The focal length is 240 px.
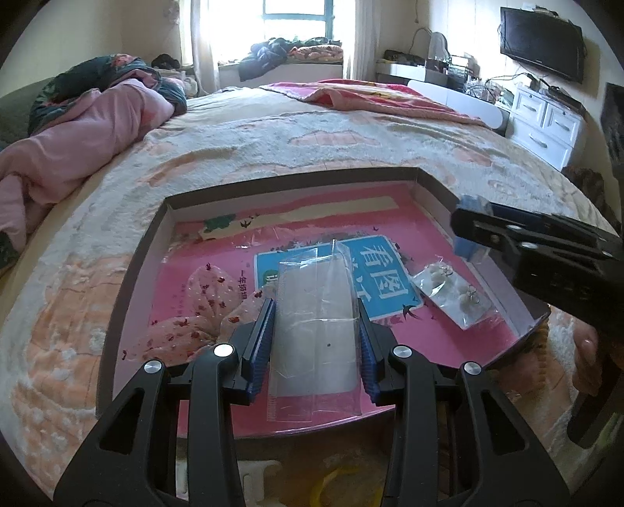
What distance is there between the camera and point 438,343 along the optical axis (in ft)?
0.461

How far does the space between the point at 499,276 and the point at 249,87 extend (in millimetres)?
2721

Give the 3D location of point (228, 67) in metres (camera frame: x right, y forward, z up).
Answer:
(-0.881, 1.909, 1.933)

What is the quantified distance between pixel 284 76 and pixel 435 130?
2.287m

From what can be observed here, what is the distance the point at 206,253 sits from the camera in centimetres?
21.1

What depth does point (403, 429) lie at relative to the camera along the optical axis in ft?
0.146

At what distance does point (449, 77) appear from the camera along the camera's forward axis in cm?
159.1

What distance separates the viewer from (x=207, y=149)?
0.395 metres

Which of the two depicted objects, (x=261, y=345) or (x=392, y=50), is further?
(x=392, y=50)

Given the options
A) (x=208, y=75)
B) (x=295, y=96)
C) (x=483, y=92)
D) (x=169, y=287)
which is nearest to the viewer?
(x=169, y=287)

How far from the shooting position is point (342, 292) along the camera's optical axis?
11.1cm

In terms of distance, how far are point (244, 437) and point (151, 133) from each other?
0.717 metres

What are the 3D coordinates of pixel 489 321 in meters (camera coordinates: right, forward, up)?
(0.142, 0.147, -0.058)

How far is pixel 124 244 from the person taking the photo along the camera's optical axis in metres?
0.227

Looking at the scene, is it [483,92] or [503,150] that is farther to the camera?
[483,92]

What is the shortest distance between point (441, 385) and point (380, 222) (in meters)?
0.196

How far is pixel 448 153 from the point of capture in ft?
1.388
